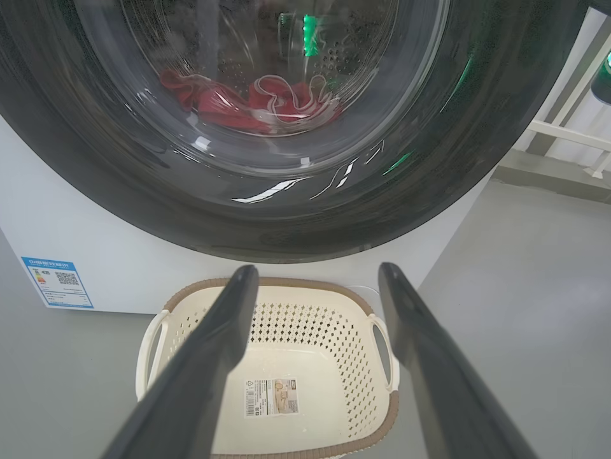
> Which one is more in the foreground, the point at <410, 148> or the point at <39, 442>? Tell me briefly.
Looks like the point at <410, 148>.
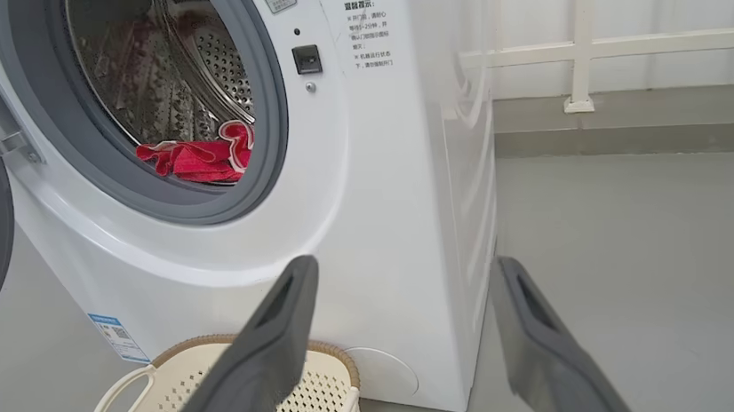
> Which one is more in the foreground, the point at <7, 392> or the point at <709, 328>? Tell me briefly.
Looks like the point at <709, 328>.
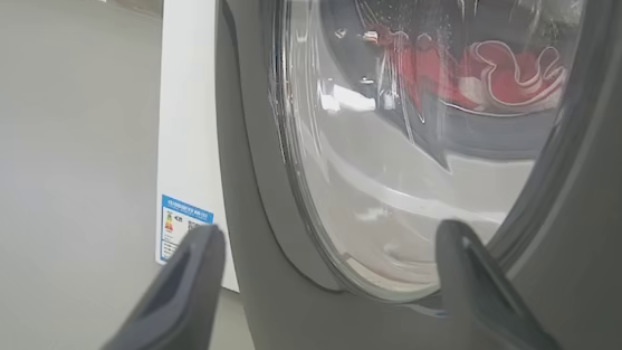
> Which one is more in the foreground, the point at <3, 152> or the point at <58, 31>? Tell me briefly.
Looks like the point at <3, 152>.
